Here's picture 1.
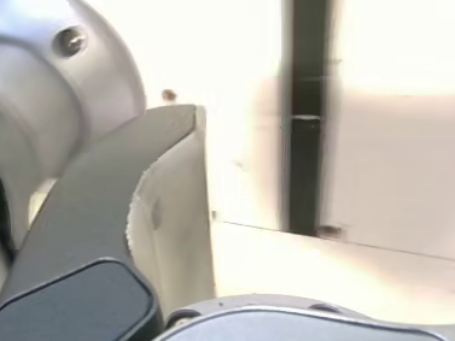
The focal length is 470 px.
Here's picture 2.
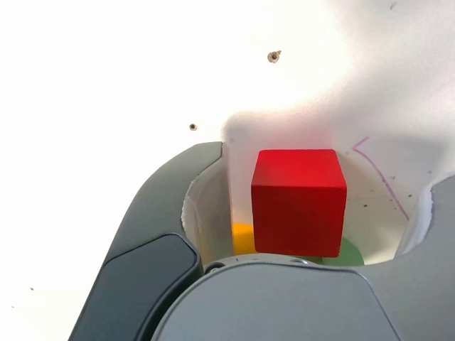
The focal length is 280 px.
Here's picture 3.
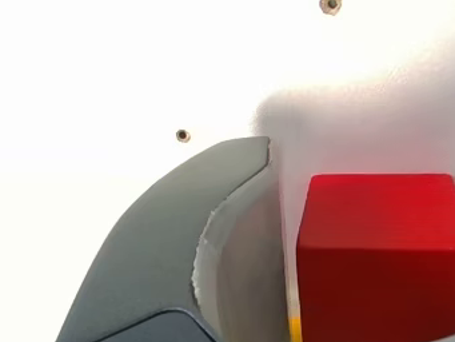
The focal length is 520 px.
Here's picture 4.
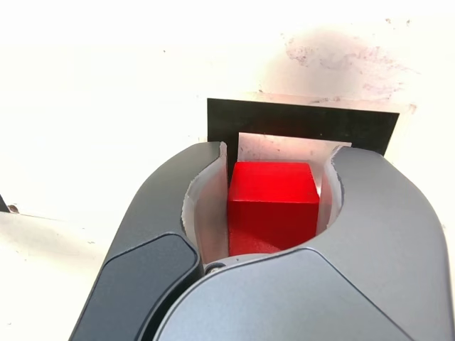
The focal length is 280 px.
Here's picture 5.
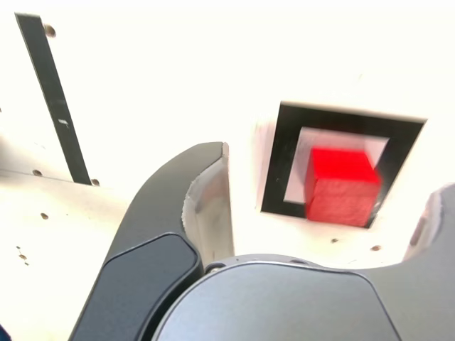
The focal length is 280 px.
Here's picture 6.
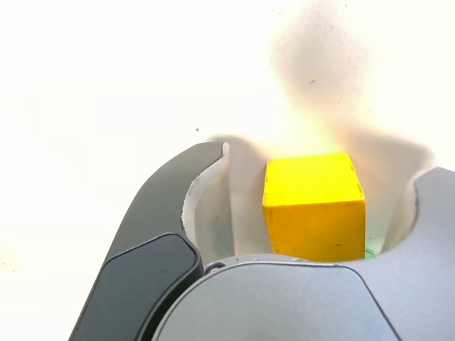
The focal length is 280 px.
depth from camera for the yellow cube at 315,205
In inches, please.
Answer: 4.3 inches
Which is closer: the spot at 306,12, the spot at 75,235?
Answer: the spot at 306,12
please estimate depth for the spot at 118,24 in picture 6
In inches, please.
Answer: 5.0 inches
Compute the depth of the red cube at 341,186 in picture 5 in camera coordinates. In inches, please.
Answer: 7.1 inches
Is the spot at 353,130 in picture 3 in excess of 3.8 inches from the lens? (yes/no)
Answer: yes
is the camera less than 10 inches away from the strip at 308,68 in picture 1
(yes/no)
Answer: yes
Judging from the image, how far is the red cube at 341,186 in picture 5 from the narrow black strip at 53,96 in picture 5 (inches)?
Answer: 9.1 inches
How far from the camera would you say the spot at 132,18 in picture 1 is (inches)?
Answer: 7.8 inches
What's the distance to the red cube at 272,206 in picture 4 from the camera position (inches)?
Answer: 4.7 inches
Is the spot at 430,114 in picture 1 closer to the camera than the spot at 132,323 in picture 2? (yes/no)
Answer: no
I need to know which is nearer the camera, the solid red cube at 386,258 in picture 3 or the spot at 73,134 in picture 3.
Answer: the solid red cube at 386,258 in picture 3
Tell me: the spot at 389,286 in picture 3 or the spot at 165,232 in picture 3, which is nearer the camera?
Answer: the spot at 165,232 in picture 3
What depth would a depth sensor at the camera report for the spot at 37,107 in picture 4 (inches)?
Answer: 6.7 inches
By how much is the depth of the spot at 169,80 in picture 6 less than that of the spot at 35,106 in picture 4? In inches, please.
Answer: 1.3 inches
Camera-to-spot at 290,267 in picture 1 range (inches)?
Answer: 10.3 inches
